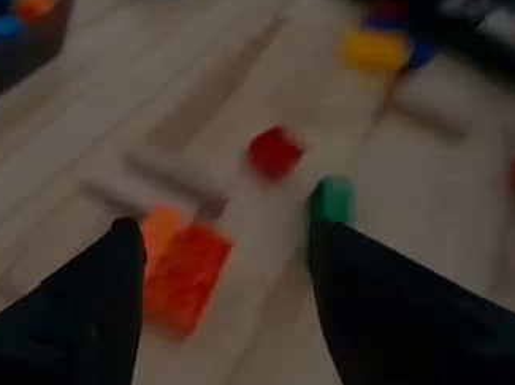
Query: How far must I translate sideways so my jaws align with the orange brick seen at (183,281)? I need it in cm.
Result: Left by 1.1 cm
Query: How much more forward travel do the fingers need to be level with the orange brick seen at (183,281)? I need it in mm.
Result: 159 mm
